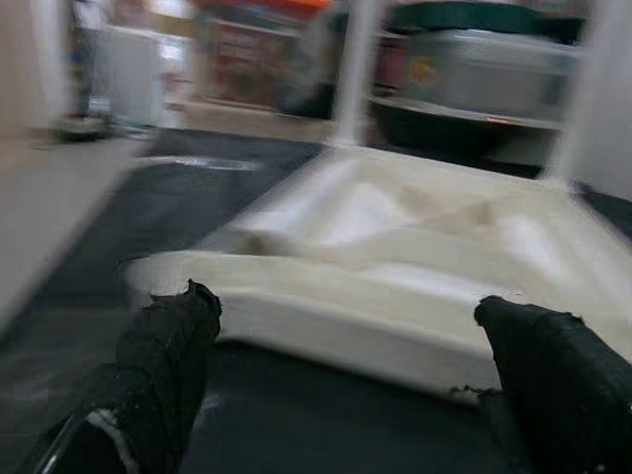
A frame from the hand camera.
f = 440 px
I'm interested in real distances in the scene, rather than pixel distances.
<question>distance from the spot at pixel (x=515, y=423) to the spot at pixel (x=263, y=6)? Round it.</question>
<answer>45 inches or so.</answer>
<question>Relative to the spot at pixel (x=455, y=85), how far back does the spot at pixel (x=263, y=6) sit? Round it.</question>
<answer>9 inches more distance.</answer>
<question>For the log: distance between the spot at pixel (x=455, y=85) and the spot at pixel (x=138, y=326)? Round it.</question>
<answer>That's roughly 34 inches.</answer>
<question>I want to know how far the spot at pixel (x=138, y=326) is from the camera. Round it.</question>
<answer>It's roughly 3 inches from the lens.</answer>
